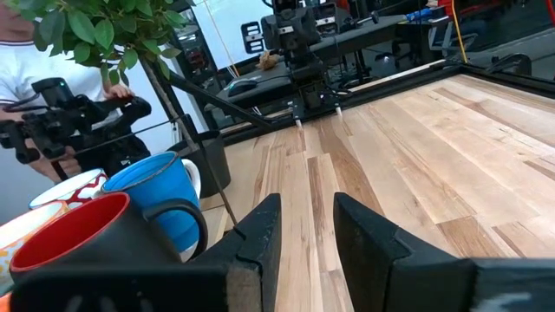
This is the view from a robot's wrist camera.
Q1. Which of these two is further from the camera: the blue mug at <152, 188>, pixel <412, 172>?
a: the blue mug at <152, 188> b: pixel <412, 172>
A1. b

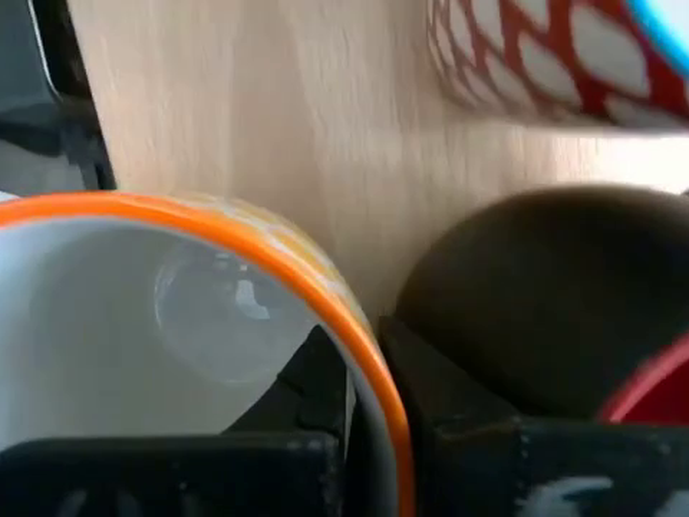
Q2. Which of these two is further from the camera: pixel <139, 145>, the red-and-white patterned mug at <547, 58>?
a: the red-and-white patterned mug at <547, 58> b: pixel <139, 145>
A2. b

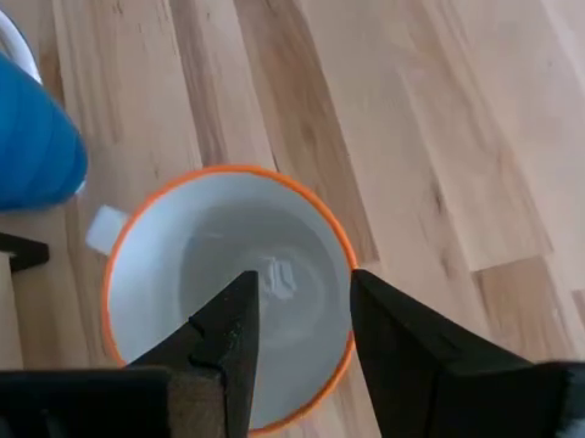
Q3. Which of these two is further from the camera: pixel <462, 309>, pixel <443, 388>?
a: pixel <462, 309> b: pixel <443, 388>
A3. a

